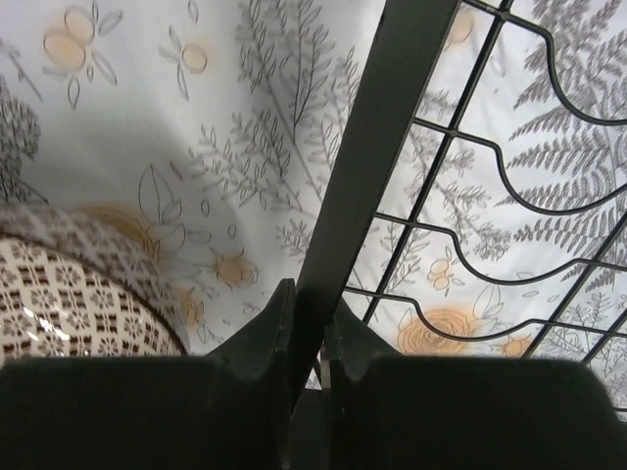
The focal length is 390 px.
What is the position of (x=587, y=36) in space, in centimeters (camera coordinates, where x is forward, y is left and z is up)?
(14.1, -10.1, 7.5)

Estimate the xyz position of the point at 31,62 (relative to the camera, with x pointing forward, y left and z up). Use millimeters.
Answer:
(127, 94, 59)

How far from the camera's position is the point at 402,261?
0.186m

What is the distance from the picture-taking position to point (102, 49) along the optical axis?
5.02 inches

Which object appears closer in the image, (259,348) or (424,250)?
(259,348)

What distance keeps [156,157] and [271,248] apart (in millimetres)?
61

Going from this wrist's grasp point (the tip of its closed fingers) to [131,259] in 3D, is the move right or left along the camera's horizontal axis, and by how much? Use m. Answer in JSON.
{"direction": "left", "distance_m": 0.055}

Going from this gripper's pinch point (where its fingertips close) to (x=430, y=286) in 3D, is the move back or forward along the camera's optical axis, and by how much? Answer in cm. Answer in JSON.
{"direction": "forward", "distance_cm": 4.6}

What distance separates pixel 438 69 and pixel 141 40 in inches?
4.12

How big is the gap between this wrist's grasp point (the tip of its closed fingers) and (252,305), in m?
0.052

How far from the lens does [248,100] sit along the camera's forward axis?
0.141 meters

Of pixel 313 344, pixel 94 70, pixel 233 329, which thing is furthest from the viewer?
pixel 233 329

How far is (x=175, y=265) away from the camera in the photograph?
0.174m

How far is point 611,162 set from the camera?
0.553ft

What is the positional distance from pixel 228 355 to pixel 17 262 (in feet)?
0.420

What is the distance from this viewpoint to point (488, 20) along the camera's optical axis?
0.135m

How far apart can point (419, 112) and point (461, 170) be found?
3.3 cm

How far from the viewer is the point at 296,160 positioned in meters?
0.154

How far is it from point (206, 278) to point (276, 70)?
0.097 metres

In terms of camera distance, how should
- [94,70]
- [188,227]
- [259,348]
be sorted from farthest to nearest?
[188,227]
[94,70]
[259,348]

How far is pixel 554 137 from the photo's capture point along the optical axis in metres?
0.160

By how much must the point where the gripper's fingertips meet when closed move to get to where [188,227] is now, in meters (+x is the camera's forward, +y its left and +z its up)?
(0.016, 0.052, 0.024)

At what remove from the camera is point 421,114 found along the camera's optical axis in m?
0.150

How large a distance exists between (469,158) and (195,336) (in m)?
0.156

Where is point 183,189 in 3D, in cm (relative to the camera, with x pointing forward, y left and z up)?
(15.6, 5.3, 2.0)

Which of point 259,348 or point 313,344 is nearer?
point 259,348
